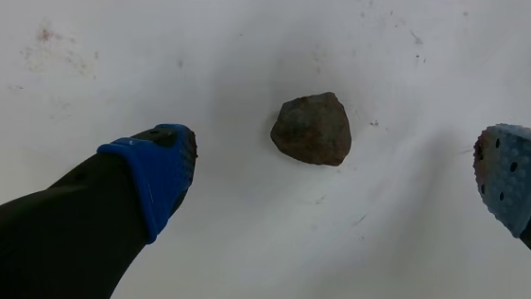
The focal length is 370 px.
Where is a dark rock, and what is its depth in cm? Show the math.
Location: (311, 131)
Edge pixels: (272, 140), (348, 126)
Apparent size = sqrt((348 - 272)**2 + (140 - 126)**2) = 77 px
Physical size ~ 2.5 cm
Depth = focal length * physical size / apparent size = 370 * 2.5 / 77 = 12.0 cm
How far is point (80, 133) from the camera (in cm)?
12.6
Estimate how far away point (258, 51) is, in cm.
11.9
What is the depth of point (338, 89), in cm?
12.6
